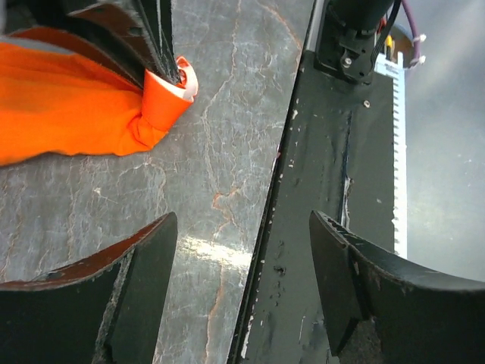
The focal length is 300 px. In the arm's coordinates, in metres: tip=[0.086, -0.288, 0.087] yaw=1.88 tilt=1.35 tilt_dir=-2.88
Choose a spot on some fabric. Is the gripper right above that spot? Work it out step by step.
Fabric: pixel (66, 105)
Going straight down, the gripper lands at: (220, 255)
Offset right in the picture ≈ -0.122 m
Offset up in the picture ≈ 0.098 m
Picture right, in the arm's axes = (cos(yaw), sin(yaw)) = (cos(1.88), sin(1.88)) = (-0.304, 0.953)
Picture up, in the arm's axes = (-sin(yaw), cos(yaw)) = (-0.953, -0.304)
Move = offset right * picture right + offset up * picture up = -0.122 * (-0.304, 0.953) + 0.098 * (-0.953, -0.304) = (-0.056, -0.146) m
Target = tip + move = (0.086, -0.288) + (-0.056, -0.146) = (0.030, -0.434) m
Distance to move = sqrt((-0.056)^2 + (-0.146)^2) = 0.156 m
Lined up (within 0.02 m)? 0.156 >= 0.02, so no
